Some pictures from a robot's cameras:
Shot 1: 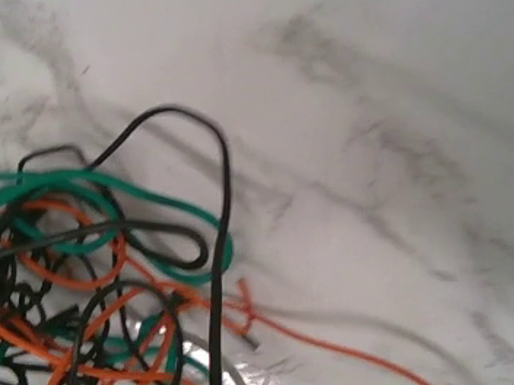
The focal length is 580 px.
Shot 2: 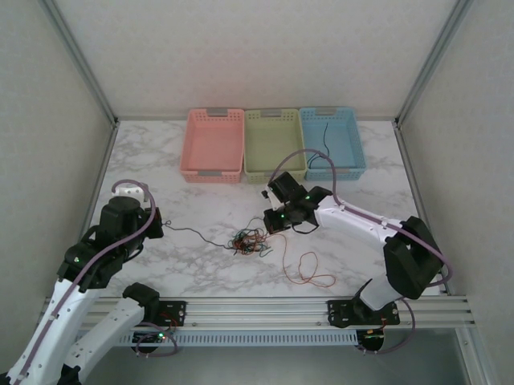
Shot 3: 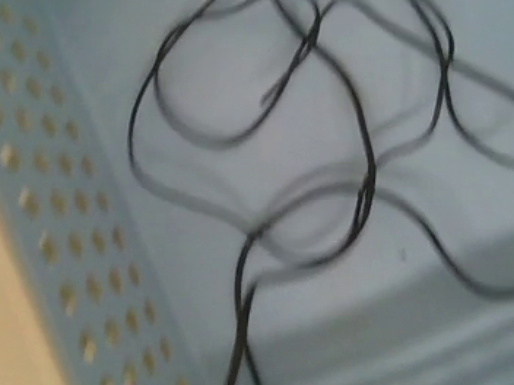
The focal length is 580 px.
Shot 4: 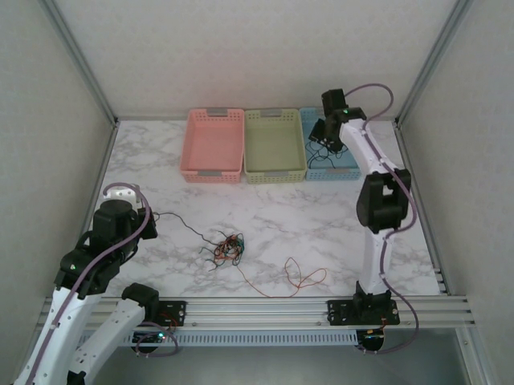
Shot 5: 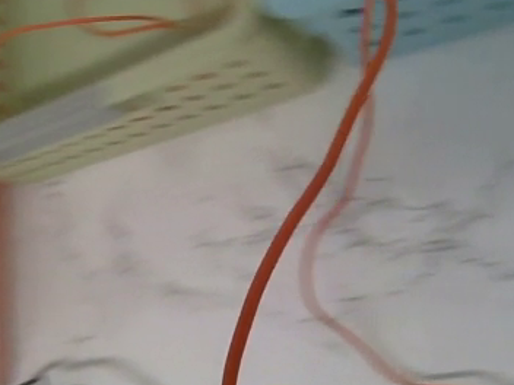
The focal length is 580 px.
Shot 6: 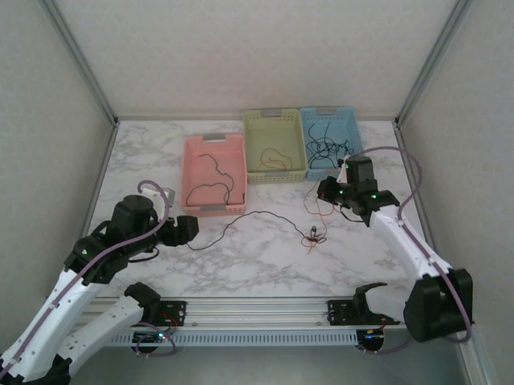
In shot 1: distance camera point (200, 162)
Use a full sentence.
Point (200, 162) is at a depth of 179 millimetres.
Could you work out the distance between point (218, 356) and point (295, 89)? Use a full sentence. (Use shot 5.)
From point (218, 356) to point (295, 89) it is 126 millimetres.
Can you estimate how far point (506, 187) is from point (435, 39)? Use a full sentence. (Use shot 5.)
Point (506, 187) lies at a distance from point (435, 39) of about 63 millimetres.
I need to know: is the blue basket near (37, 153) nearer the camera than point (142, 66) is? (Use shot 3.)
yes
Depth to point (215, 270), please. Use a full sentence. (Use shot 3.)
Point (215, 270) has a depth from the camera of 223 millimetres.
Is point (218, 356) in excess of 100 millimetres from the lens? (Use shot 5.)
yes
